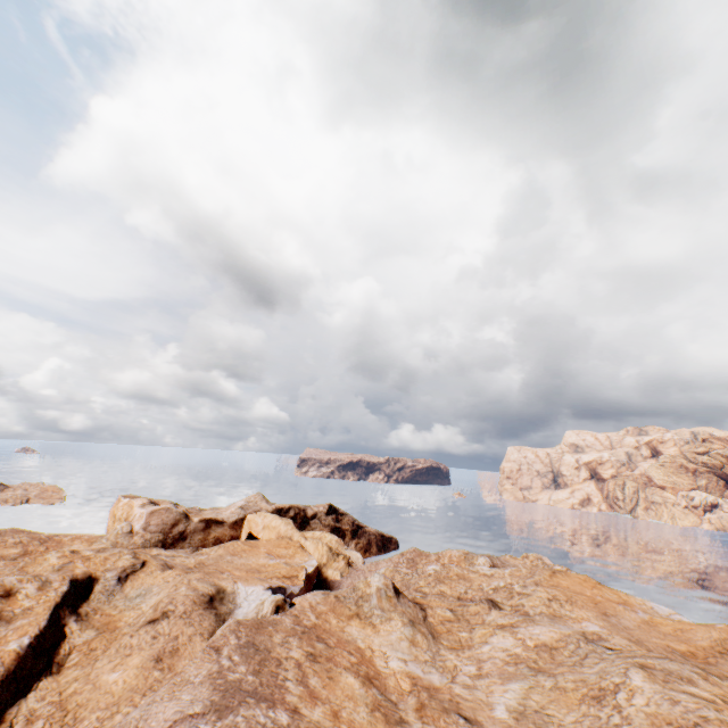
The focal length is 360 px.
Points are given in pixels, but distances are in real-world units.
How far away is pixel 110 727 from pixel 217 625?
653 cm

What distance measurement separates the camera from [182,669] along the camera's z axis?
17.0 metres

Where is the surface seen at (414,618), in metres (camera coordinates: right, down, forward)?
(3.49, 17.53, 25.09)

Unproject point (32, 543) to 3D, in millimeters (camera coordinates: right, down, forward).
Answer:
(-40850, 22072, 44844)

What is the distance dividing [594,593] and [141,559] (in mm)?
38873

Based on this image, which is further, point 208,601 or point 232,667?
point 208,601

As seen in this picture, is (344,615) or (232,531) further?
(232,531)

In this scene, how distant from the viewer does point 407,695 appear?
59.0ft

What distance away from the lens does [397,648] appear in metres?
21.7

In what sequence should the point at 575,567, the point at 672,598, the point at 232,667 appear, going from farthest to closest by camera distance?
the point at 575,567 > the point at 672,598 > the point at 232,667

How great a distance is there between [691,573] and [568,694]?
302 ft

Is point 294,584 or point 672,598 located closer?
point 294,584

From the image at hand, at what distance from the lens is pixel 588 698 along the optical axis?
17016 millimetres

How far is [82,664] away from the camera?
20516mm

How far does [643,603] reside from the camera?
30.3 metres

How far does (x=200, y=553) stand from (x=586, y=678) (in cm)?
3967

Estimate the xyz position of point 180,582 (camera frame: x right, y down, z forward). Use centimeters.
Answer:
(-1290, 1538, 2556)

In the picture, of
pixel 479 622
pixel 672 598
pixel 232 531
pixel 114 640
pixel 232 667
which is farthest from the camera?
pixel 672 598

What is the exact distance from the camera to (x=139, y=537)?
1929 inches

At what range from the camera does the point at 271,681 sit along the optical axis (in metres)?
16.2

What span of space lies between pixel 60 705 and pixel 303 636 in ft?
38.2

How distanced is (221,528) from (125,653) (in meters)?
36.7

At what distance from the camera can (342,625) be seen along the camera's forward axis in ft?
76.8
